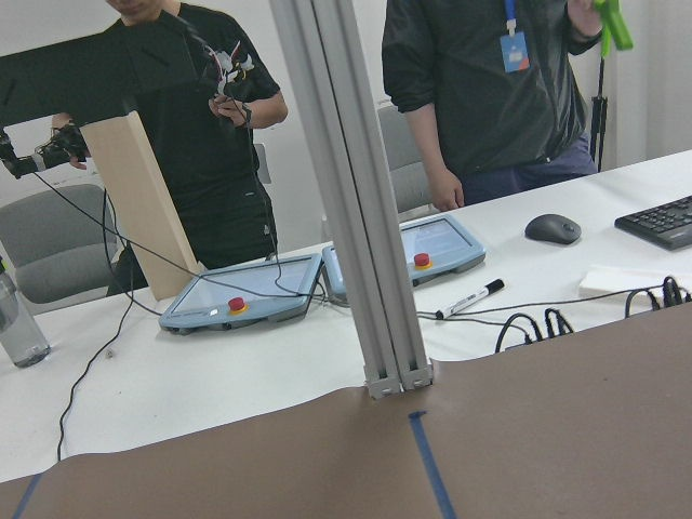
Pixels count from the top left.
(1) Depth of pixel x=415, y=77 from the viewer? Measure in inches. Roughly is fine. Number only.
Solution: 50
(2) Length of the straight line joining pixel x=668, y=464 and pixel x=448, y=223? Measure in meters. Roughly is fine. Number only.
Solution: 0.67
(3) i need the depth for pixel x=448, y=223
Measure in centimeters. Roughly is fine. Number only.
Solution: 100
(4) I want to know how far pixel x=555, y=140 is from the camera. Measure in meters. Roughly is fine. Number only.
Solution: 1.30
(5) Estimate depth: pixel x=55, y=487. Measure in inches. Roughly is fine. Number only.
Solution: 19
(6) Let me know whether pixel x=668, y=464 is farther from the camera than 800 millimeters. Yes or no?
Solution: no
